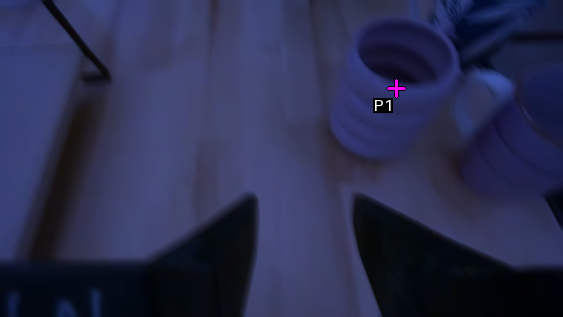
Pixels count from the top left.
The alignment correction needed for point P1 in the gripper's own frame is 7.0 centimeters to the right and 3.5 centimeters up.
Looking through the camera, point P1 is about 20.2 centimeters away.
